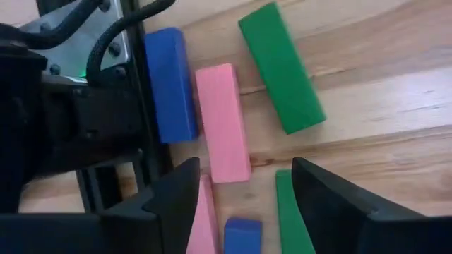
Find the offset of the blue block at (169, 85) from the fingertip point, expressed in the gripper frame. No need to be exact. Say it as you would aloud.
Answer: left by fifty-one millimetres, up by thirty millimetres and forward by sixty-five millimetres
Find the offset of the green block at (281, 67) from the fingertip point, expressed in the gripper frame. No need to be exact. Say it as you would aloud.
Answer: right by twenty-four millimetres, up by forty-three millimetres and forward by fifty-four millimetres
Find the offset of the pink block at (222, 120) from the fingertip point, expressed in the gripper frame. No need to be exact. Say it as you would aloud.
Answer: left by fourteen millimetres, up by seven millimetres and forward by fifty-six millimetres
